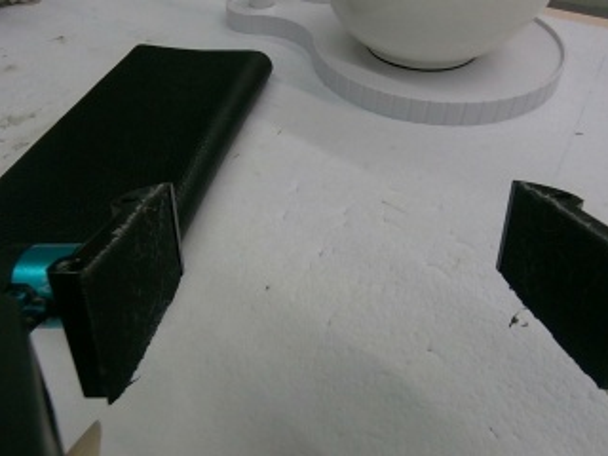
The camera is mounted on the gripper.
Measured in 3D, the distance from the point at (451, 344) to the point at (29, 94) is 0.299 m.
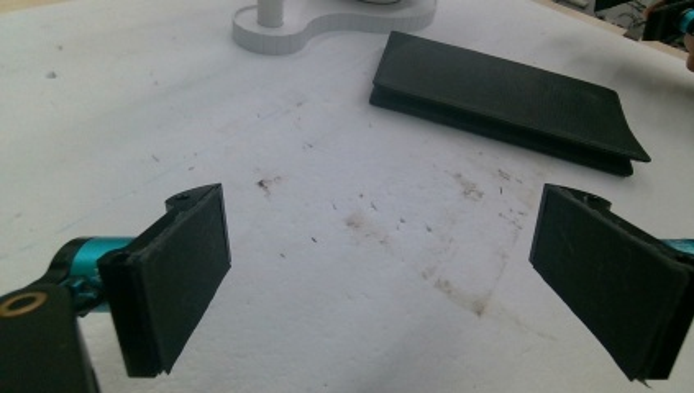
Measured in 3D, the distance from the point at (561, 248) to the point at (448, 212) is 0.103 m.
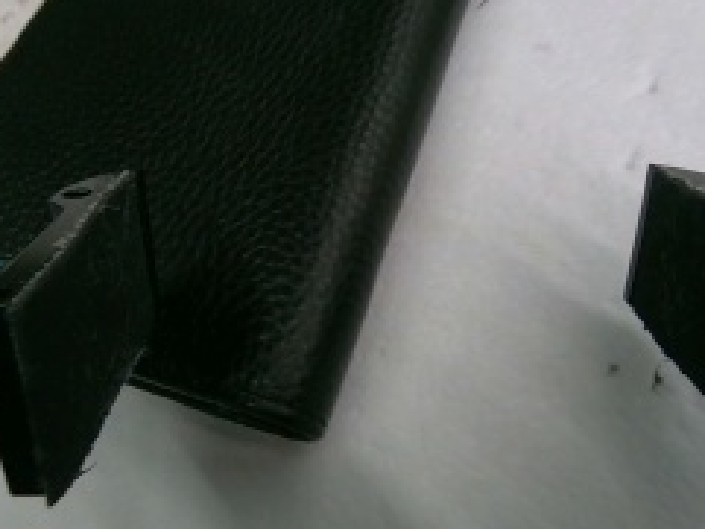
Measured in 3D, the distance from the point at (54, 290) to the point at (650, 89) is 0.114 m.
